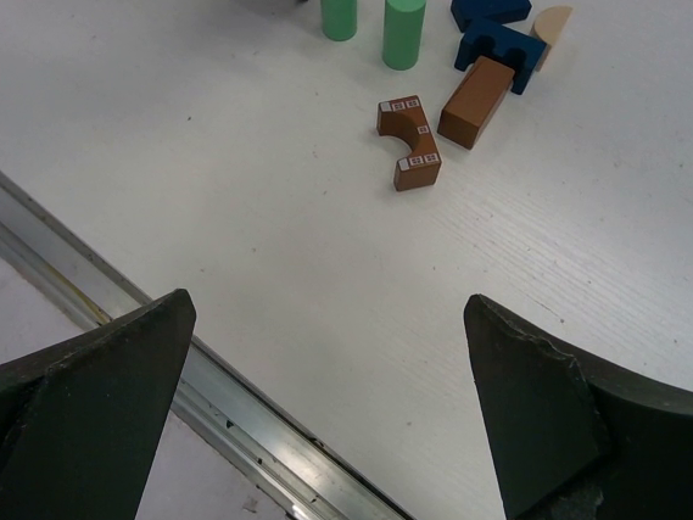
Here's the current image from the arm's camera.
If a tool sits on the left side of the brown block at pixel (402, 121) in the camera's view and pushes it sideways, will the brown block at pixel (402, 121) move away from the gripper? Yes
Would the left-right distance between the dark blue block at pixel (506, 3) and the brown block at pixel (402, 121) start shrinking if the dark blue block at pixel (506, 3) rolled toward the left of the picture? Yes
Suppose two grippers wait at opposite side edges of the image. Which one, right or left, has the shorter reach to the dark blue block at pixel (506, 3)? Right
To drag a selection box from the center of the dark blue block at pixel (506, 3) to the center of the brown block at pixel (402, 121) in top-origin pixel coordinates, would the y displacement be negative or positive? Positive
